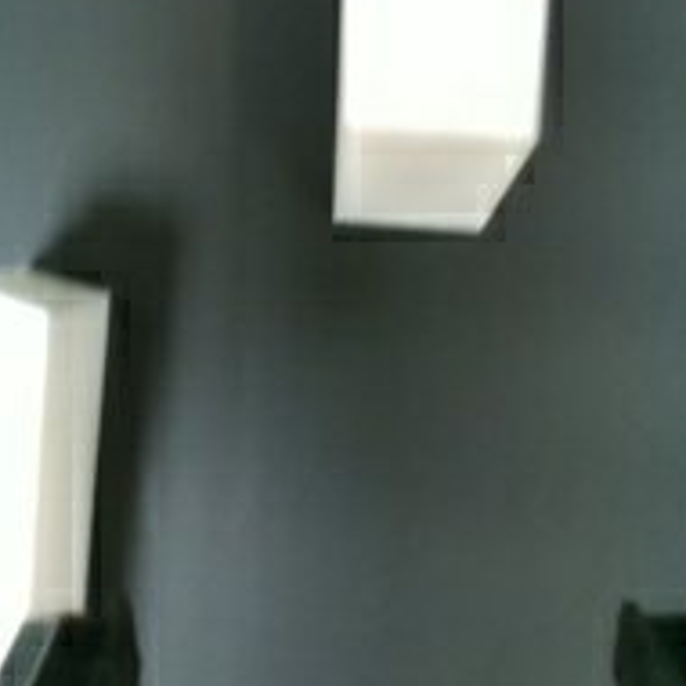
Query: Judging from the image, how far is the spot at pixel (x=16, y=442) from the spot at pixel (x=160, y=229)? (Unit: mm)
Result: 44 mm.
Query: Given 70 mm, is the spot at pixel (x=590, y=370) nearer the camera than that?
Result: No.
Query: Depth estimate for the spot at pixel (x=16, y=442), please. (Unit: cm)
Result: 10.8 cm.
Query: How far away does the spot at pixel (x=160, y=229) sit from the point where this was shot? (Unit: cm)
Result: 13.8 cm.
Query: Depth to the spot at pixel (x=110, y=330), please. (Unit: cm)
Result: 13.9 cm.
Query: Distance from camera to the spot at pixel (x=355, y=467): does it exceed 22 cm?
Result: No.
